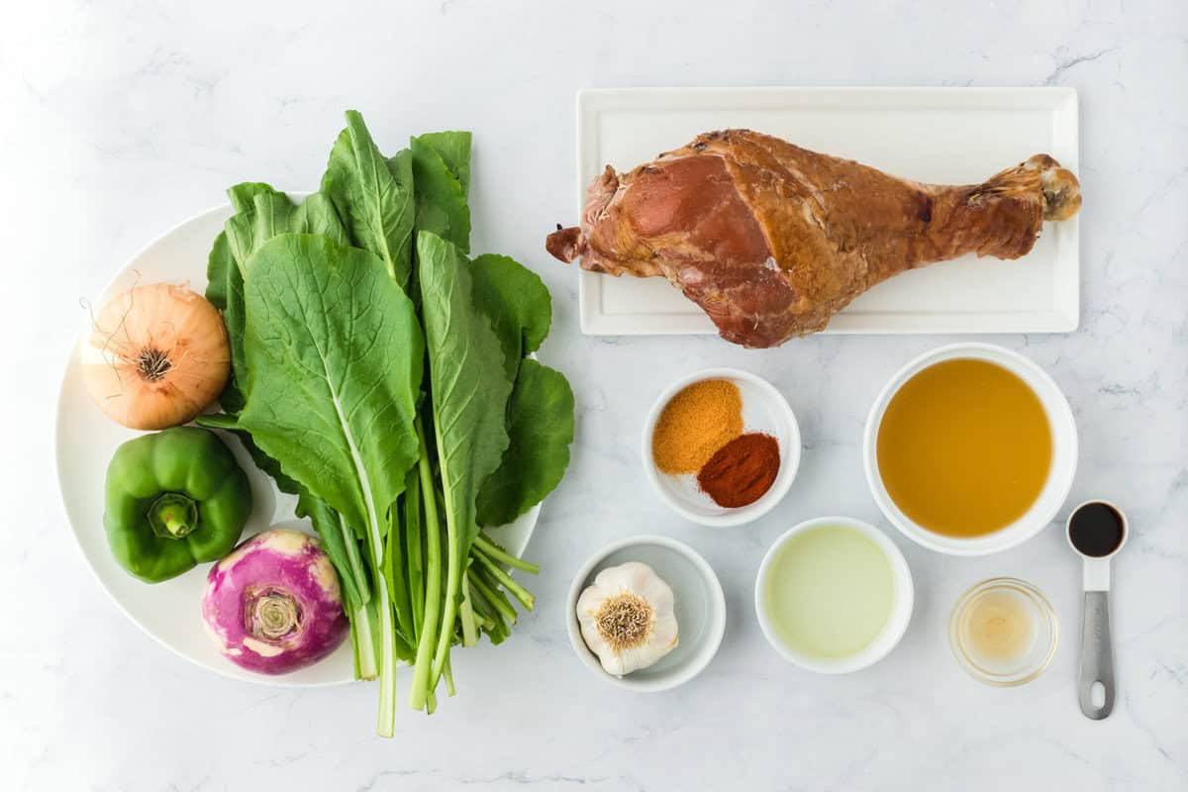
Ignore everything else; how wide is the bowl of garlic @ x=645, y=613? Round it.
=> ~0.09 meters
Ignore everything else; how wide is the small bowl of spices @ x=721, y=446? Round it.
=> ~0.09 meters
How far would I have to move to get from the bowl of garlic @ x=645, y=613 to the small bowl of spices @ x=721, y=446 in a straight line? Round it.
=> ~0.11 meters
